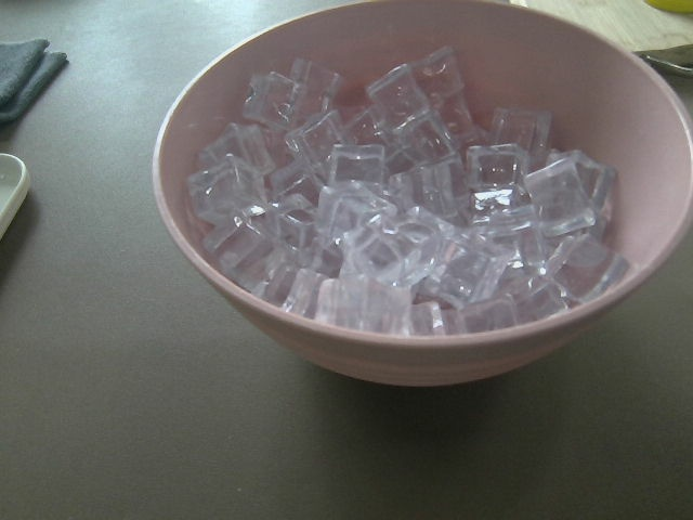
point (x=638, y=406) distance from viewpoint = 217 mm
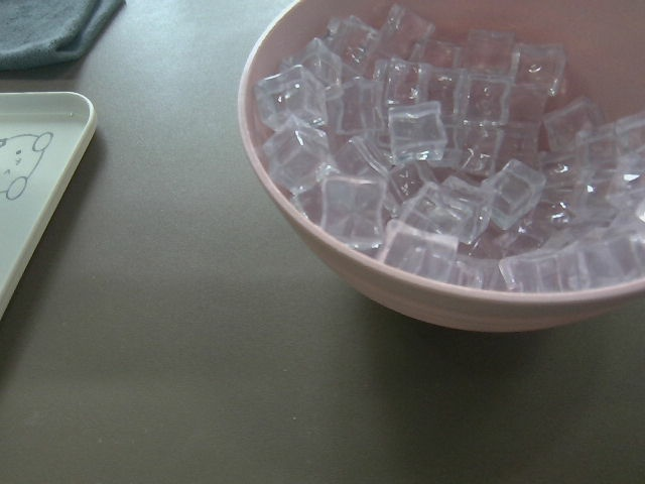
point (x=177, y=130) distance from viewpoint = 322 mm
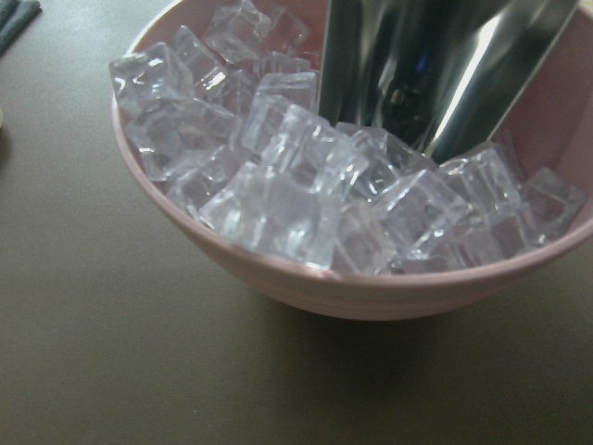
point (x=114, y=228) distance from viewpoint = 248 mm
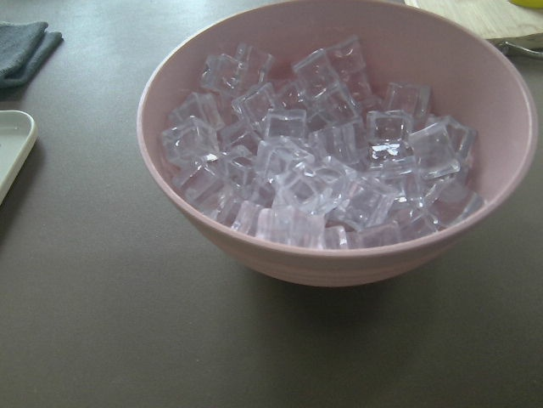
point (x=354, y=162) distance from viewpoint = 243 mm
